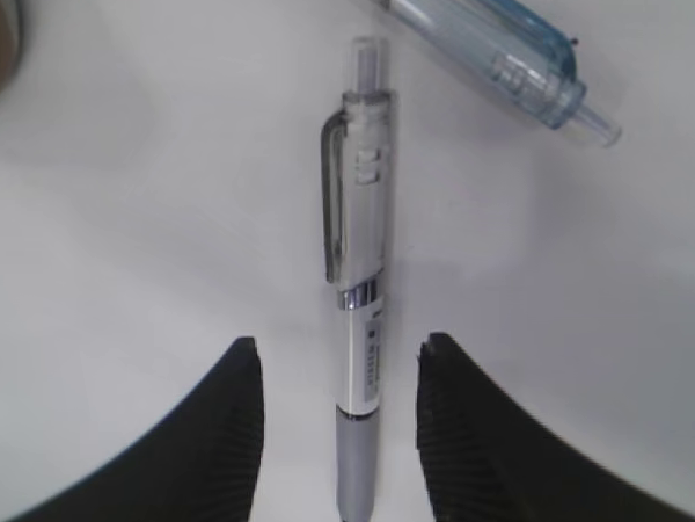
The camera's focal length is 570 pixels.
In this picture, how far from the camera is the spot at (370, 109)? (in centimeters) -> 12.6cm
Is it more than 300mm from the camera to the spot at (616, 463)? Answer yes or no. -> No
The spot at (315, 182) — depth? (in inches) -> 5.5in
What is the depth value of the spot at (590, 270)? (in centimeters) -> 13.8cm
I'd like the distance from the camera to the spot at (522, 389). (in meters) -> 0.157m
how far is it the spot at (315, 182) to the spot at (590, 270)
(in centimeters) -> 7.0cm
